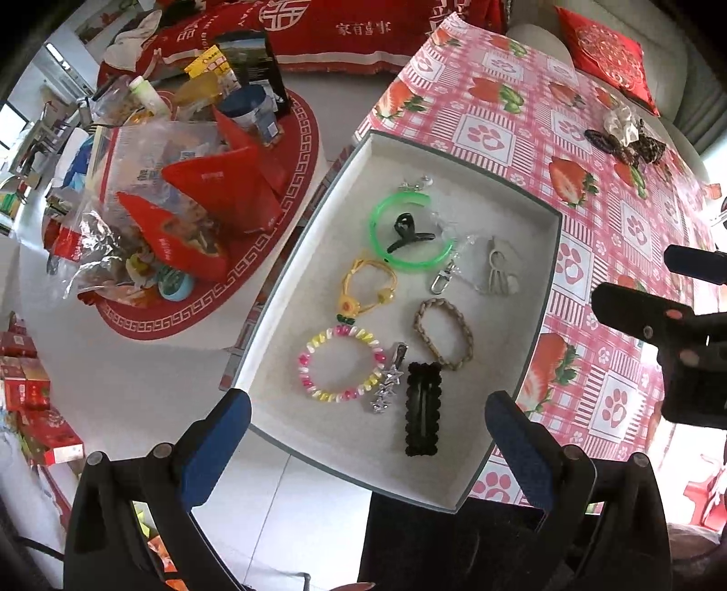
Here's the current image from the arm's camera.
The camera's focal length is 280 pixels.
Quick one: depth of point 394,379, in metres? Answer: Roughly 0.223 metres.
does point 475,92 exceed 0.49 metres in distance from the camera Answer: no
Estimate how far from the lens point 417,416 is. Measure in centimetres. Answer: It's about 21.7 centimetres away.
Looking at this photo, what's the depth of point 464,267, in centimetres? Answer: Approximately 24.1 centimetres.
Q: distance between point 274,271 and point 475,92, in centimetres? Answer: approx 37.4 centimetres
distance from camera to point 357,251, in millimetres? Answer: It's 249 millimetres away.
